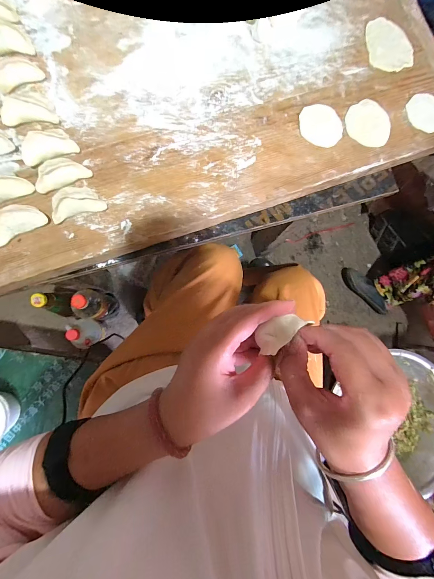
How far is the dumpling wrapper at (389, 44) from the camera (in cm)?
45.8
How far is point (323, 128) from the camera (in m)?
0.421
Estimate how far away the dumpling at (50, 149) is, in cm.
34.9
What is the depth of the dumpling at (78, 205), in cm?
34.9
